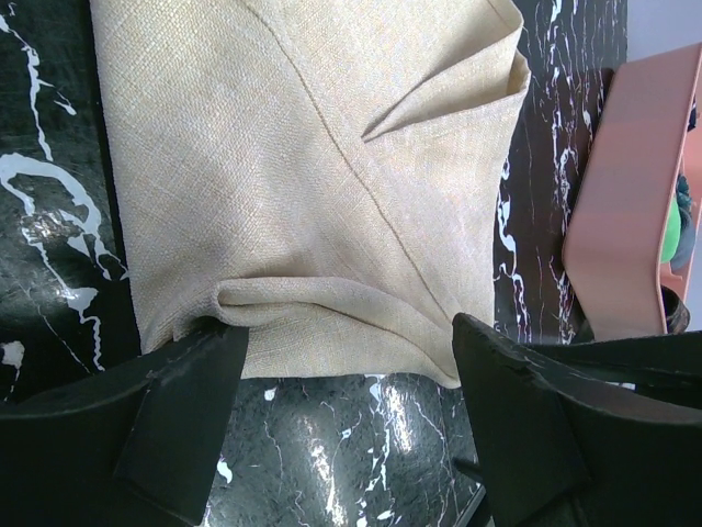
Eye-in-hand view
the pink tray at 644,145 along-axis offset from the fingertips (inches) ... 11
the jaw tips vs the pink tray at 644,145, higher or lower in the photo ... lower
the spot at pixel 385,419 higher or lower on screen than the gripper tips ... lower
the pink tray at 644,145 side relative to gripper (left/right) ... right
